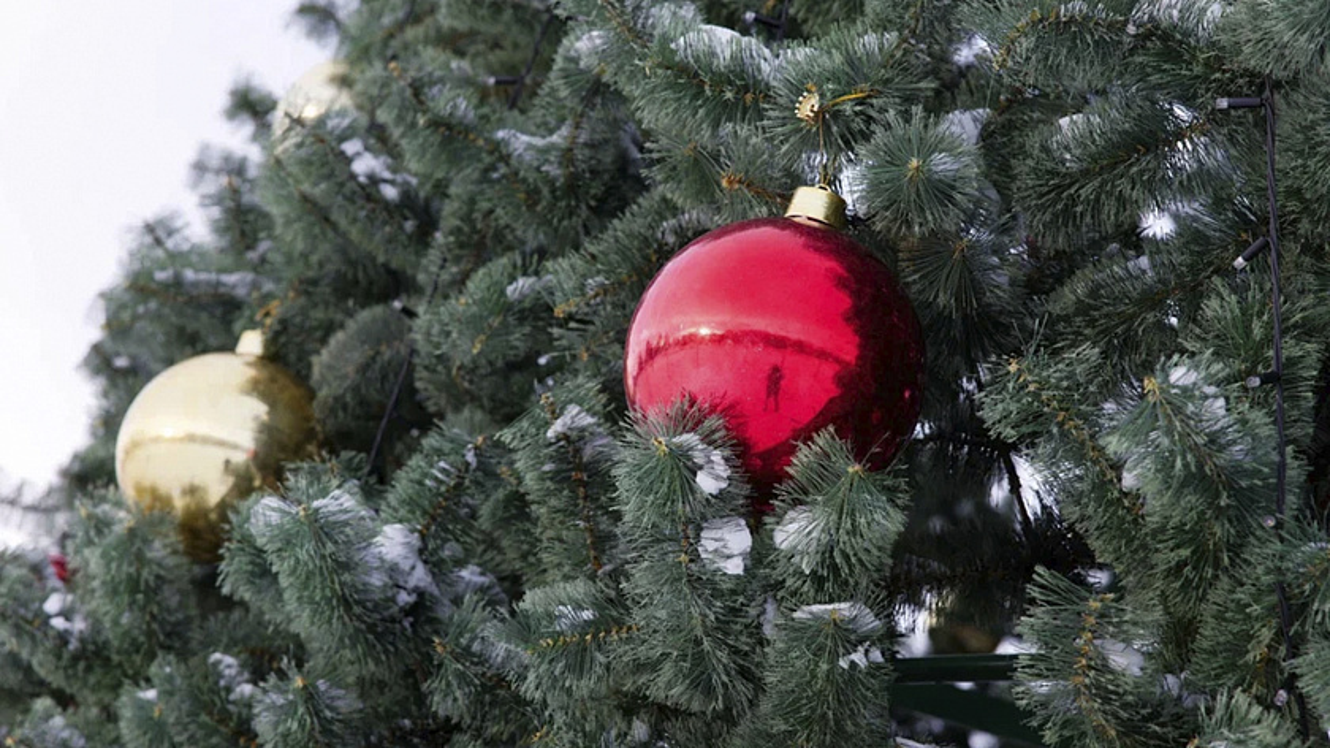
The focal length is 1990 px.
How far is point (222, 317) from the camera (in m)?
1.99
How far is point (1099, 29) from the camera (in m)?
1.27
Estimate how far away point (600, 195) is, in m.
1.62
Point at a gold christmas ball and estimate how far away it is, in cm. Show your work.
Position in the image: (212, 438)
Opposite edges: (143, 506), (285, 370)
Size in pixels = √((285 - 143)² + (506 - 370)²) = 197 px
Physical size ≈ 17.5 cm
Depth = focal length · physical size / size in pixels = 1990 · 17.5 / 197 = 176.8 cm
